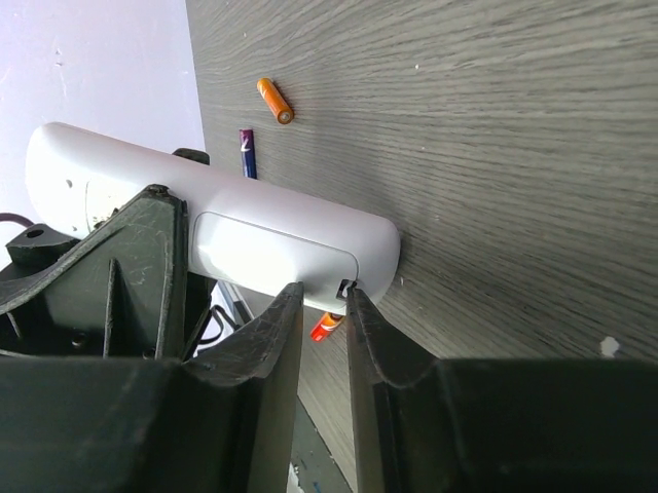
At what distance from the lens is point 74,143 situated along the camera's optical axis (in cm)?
14.2

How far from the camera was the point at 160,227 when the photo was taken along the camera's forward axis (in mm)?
135

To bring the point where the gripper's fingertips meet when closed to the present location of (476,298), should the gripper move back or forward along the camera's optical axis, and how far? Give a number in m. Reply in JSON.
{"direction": "back", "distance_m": 0.027}

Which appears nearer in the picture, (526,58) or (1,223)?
(526,58)

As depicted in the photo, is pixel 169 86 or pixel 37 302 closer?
pixel 37 302

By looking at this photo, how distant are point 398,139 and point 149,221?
9.1 cm

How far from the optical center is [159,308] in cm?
15.2

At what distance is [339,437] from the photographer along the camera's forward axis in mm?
265

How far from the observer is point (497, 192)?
4.24 inches

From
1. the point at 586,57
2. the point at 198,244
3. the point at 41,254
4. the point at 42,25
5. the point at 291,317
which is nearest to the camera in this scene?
the point at 586,57

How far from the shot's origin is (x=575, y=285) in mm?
91

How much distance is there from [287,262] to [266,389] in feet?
0.253

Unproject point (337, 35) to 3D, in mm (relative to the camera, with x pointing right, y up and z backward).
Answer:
(3, 90, -172)

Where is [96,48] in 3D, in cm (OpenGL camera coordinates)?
(-31.5, 26.6, -53.6)

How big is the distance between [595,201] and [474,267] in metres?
0.042

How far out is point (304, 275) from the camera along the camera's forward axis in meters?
0.144

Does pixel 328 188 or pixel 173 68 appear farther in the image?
pixel 173 68

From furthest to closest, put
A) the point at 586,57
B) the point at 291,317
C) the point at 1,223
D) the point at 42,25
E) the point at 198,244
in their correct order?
the point at 1,223, the point at 42,25, the point at 198,244, the point at 291,317, the point at 586,57

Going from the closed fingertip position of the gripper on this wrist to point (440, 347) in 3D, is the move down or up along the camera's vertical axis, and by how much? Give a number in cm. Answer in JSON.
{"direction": "down", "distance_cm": 1.8}

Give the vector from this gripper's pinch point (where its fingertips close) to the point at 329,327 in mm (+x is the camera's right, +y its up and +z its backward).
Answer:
(2, -26, -70)

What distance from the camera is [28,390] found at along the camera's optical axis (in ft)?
0.105

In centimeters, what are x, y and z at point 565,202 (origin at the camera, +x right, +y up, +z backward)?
(5.3, 1.0, -9.0)

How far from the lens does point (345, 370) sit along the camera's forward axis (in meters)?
0.233

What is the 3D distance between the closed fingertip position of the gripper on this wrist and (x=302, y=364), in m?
0.181

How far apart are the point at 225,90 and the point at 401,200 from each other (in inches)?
12.02

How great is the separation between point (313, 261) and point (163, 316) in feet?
0.194

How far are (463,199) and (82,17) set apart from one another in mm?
609
